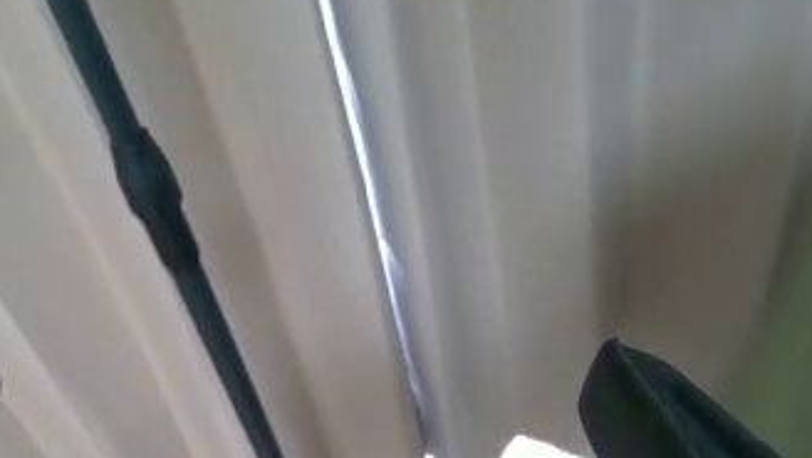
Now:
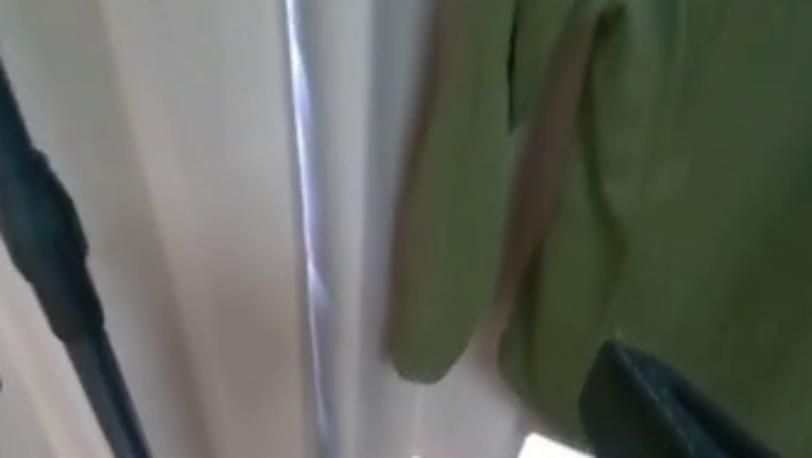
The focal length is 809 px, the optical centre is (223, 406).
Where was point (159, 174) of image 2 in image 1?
[246, 179]
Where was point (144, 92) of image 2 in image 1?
[226, 112]
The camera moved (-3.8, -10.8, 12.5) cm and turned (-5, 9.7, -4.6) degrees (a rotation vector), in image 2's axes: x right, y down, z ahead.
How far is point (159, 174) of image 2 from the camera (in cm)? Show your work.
In image 1: (246, 179)
Lens distortion: small
Corrected for the turn = (246, 179) rotated by (5, -9.7, 4.6) degrees = (129, 96)
Disparity in y = 96 - 174 = -78 px
Pixels from centre = 96 - 406 = -310 px
Depth = (focal length * move down - pixels from centre * move ahead) / disparity = (809 * (-10.8) - (-310) * 12.5) / (-78) = (-8737.2 - (-3875)) / (-78) = -4862.2 / (-78) = 62.3 cm
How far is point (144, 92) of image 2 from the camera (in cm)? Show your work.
In image 1: (226, 112)
Lens distortion: small
Corrected for the turn = (226, 112) rotated by (5, -9.7, 4.6) degrees = (113, 21)
Disparity in y = 21 - 92 = -71 px
Pixels from centre = 21 - 406 = -385 px
Depth = (focal length * move down - pixels from centre * move ahead) / disparity = (809 * (-10.8) - (-385) * 12.5) / (-71) = (-8737.2 - (-4812.5)) / (-71) = -3924.7 / (-71) = 55.3 cm
